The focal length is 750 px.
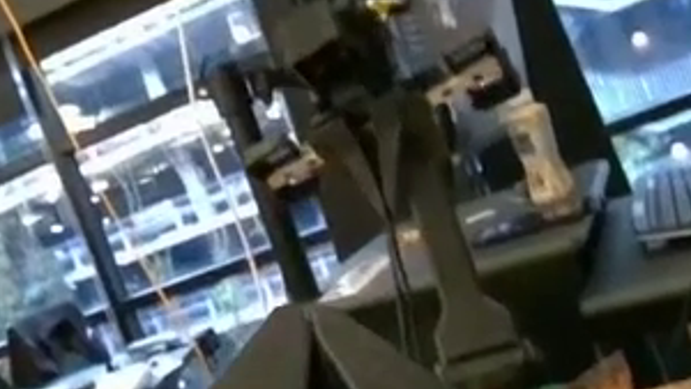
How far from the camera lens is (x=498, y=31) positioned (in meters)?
1.36

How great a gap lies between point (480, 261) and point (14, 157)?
2922 mm

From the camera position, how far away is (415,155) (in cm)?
48.9

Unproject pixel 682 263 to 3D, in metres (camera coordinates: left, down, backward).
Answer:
(-0.402, 0.085, -0.985)

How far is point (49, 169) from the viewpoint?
3357 mm

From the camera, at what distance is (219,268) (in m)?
3.42

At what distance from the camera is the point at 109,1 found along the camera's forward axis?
334.3cm

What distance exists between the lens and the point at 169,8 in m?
3.36

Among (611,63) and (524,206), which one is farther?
(611,63)

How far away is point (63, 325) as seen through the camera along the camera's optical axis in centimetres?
324.5

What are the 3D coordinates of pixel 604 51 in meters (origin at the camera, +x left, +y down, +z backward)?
(-1.044, -0.588, -3.317)

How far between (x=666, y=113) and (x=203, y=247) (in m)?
2.03

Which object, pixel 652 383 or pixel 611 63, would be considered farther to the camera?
pixel 611 63

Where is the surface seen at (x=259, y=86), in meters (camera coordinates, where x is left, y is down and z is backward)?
(0.141, -0.173, -1.192)

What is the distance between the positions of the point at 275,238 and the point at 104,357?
247.1 cm

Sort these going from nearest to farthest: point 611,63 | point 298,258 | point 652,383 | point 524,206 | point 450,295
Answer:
point 450,295, point 652,383, point 298,258, point 524,206, point 611,63

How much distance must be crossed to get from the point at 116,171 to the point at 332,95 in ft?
10.13

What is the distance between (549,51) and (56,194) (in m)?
2.43

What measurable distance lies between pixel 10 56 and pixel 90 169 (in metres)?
0.66

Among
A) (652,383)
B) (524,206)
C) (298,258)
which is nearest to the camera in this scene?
(652,383)

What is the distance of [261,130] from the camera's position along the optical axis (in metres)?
1.21

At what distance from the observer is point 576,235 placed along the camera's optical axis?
1.02 meters

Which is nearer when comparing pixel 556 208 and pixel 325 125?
pixel 325 125
